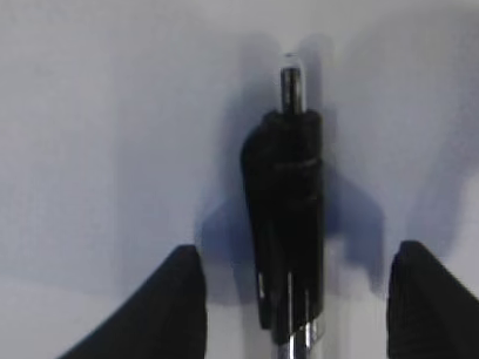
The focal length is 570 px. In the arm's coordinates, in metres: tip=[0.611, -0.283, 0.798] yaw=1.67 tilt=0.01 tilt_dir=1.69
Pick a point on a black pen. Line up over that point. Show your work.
Black pen: at (282, 164)
Where the gripper would land: (293, 260)
Offset right in the picture ≈ -0.002 m
Offset up in the picture ≈ 0.025 m
Picture right, in the arm's axes = (cos(yaw), sin(yaw)) = (cos(1.67), sin(1.67)) = (-0.099, 0.995)
Picture up, in the arm's axes = (-sin(yaw), cos(yaw)) = (-0.995, -0.099)
Move = offset right × picture right + offset up × picture up = -0.002 × (-0.099, 0.995) + 0.025 × (-0.995, -0.099) = (-0.025, -0.004) m
Target = tip + move = (0.611, -0.283) + (-0.025, -0.004) = (0.586, -0.287) m
Distance to move = √((-0.025)² + (-0.004)²) = 0.025 m
Lined up before the move (within 0.02 m)? 0.025 ≥ 0.02, so no
